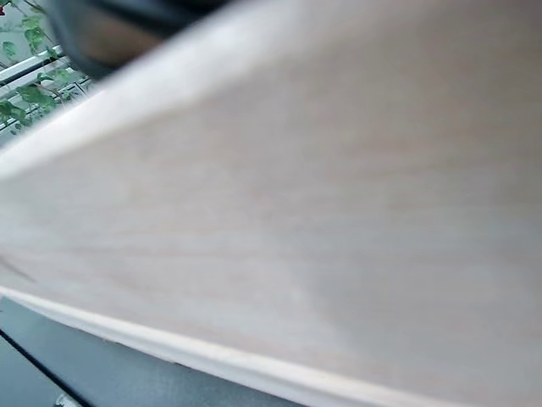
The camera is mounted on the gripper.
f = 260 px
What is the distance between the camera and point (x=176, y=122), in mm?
approx. 77 millimetres
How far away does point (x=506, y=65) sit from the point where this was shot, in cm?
approx. 4.8 centimetres
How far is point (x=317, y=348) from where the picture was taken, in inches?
approx. 4.7 inches
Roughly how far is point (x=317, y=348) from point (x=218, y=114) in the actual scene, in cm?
approx. 10.9 centimetres
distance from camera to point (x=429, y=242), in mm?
approx. 73 millimetres
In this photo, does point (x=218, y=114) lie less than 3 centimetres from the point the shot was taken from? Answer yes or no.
no
